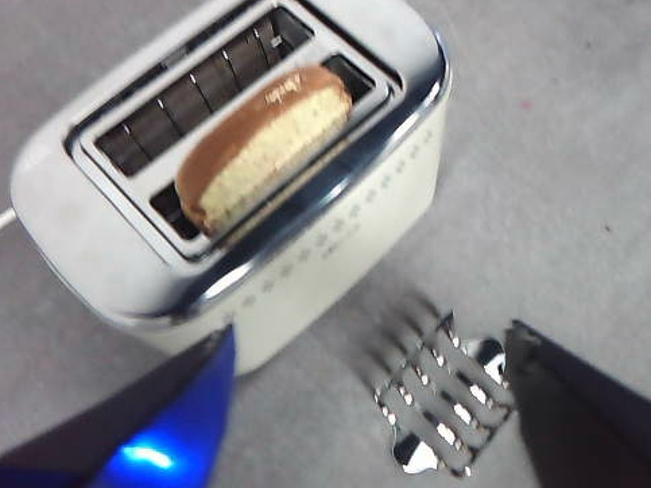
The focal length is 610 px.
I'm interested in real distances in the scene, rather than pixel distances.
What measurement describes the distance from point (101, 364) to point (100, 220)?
0.202 m

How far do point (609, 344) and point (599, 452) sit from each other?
1.356 ft

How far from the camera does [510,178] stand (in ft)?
1.695

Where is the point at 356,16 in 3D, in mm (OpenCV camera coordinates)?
(19, -139, 370)

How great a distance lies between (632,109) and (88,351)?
0.506 meters

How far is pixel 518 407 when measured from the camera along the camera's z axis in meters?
0.122

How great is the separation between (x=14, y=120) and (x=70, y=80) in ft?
0.207

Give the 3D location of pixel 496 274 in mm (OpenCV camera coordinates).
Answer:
(139, 25, 489)

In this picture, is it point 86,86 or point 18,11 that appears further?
point 18,11

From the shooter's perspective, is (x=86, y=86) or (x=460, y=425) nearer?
(x=460, y=425)

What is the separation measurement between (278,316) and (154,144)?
5.27 inches

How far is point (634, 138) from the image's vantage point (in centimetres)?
51.7

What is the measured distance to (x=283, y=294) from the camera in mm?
379

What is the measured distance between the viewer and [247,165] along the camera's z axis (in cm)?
29.9

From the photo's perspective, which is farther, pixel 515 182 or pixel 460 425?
pixel 515 182

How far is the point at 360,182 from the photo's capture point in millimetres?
339

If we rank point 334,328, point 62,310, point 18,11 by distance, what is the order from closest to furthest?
point 334,328 < point 62,310 < point 18,11

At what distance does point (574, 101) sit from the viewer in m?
0.537

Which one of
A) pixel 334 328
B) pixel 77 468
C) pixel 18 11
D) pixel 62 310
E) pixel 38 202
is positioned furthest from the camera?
pixel 18 11

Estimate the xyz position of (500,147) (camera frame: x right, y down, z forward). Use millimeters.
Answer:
(155, -85, 529)

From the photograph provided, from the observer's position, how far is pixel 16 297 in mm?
531

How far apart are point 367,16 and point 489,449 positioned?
0.313m

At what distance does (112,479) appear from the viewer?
0.275 feet
